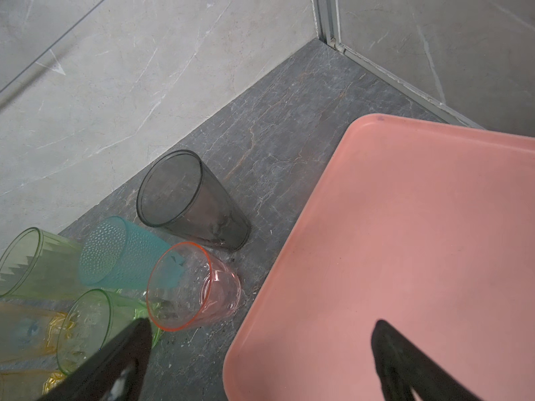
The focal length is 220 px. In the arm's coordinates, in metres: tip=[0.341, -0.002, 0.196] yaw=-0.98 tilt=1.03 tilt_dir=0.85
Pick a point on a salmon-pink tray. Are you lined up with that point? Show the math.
Salmon-pink tray: at (443, 237)
Going straight down, the gripper lands at: (324, 332)
Error right in the image ≈ 0.135 m
Error up in the image ≈ 0.081 m
Image right, in the arm's axes = (cos(yaw), sin(yaw)) = (cos(-0.98), sin(-0.98)) = (0.557, -0.830)
Image up, in the arm's axes = (-sin(yaw), cos(yaw)) = (0.830, 0.557)
Move = error right × image right + error up × image up = 0.135 × (0.557, -0.830) + 0.081 × (0.830, 0.557) = (0.142, -0.067) m
Target = tip + move = (0.341, -0.002) + (0.142, -0.067) = (0.483, -0.069) m
Distance to move = √(0.142² + (-0.067)²) = 0.157 m
Lined up (within 0.02 m)? 0.157 ≥ 0.02, so no
